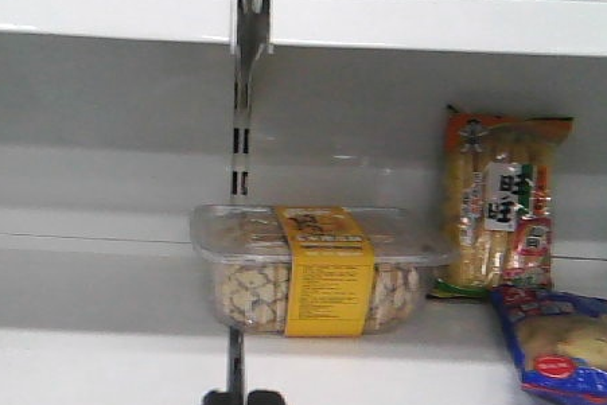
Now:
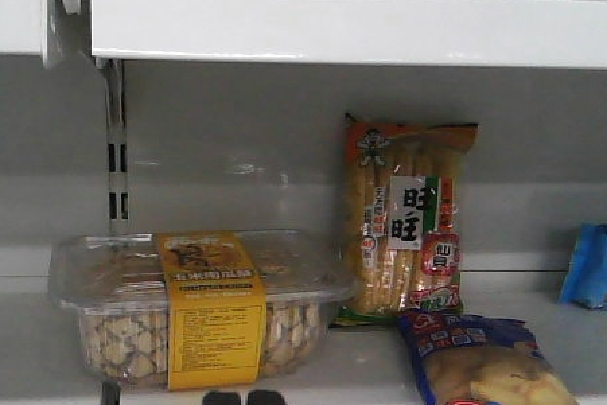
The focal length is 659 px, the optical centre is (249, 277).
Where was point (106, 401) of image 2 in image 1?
[232, 341]
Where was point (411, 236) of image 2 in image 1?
[505, 218]
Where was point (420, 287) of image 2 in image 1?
[513, 265]
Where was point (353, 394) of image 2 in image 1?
[447, 350]
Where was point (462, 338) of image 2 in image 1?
[551, 308]
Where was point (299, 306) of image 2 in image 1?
[402, 269]
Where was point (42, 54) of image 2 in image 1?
[231, 42]
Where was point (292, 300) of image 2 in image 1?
[396, 263]
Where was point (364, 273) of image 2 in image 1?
[460, 250]
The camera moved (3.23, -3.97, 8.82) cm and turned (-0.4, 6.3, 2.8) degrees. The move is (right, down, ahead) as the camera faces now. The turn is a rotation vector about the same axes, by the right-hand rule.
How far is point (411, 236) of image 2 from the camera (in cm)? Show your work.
In image 1: (505, 218)
Lens distortion: small
With the camera's turn undone = (505, 218) rotated by (0.4, -6.3, -2.8) degrees = (422, 205)
Disparity in y = 205 - 236 = -31 px
Pixels from centre = 205 - 277 = -72 px
Depth = (focal length · move down - pixels from centre · move ahead) / disparity = (659 · (-3.97) - (-72) · 8.82) / (-31) = (-2616.23 - (-635.04)) / (-31) = -1981.19 / (-31) = 63.9 cm
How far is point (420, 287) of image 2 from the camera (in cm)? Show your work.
In image 1: (513, 265)
Lens distortion: small
With the camera's turn undone = (513, 265) rotated by (0.4, -6.3, -2.8) degrees = (431, 250)
Disparity in y = 250 - 287 = -37 px
Pixels from centre = 250 - 277 = -27 px
Depth = (focal length · move down - pixels from centre · move ahead) / disparity = (659 · (-3.97) - (-27) · 8.82) / (-37) = (-2616.23 - (-238.14)) / (-37) = -2378.09 / (-37) = 64.3 cm
